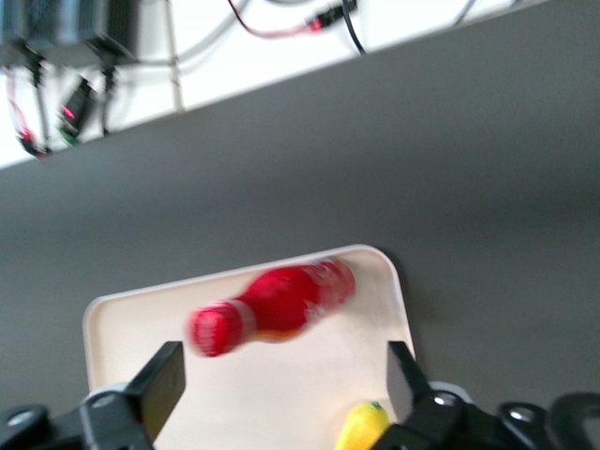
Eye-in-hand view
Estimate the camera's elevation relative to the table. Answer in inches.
14 inches
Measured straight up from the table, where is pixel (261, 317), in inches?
7 inches
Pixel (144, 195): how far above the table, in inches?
0 inches
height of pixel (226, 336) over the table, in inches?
8 inches
